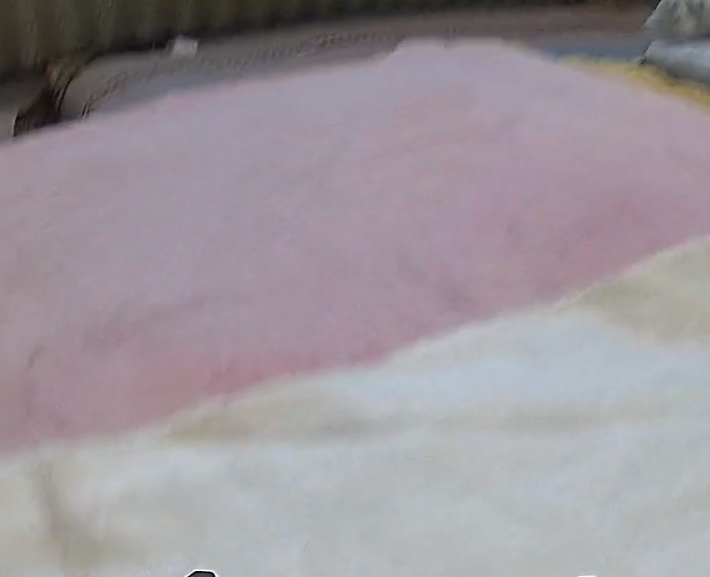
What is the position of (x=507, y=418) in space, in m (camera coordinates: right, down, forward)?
(0.048, 0.041, 0.232)

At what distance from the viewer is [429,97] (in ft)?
2.09

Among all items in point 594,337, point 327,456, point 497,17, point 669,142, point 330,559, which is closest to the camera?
point 330,559

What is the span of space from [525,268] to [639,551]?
0.574 feet

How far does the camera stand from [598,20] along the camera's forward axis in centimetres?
162.6

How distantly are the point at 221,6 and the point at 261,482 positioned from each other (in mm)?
1313

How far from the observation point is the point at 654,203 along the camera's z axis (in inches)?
16.15

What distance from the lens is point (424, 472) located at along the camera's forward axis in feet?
0.70

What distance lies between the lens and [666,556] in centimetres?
18.4

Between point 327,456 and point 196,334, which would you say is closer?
point 327,456

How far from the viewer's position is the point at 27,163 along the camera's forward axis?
22.45 inches

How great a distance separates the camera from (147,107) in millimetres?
687

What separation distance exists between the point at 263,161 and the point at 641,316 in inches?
11.52

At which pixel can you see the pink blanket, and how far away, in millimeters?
[176,225], 415 millimeters

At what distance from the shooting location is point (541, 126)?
0.55m

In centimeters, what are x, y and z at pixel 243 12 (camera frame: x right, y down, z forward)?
(-21.8, -54.1, 138.5)

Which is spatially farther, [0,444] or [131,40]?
[131,40]

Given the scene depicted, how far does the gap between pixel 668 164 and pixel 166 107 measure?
0.44 metres
